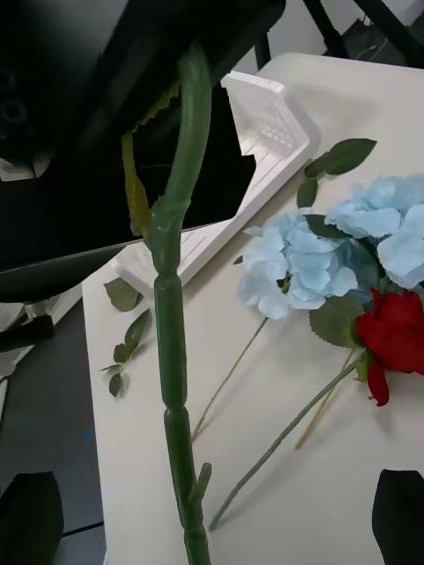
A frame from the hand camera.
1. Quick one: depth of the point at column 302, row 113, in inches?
Around 22.1 inches.
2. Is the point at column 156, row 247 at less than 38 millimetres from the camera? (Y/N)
N
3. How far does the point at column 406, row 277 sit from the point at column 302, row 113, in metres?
It comes to 0.337 metres.
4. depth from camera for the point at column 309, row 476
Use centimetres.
It's roughly 36.6 centimetres from the lens.
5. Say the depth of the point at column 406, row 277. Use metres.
0.324 metres from the camera.
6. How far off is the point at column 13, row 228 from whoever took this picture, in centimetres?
Roughly 8.9 centimetres from the viewpoint.
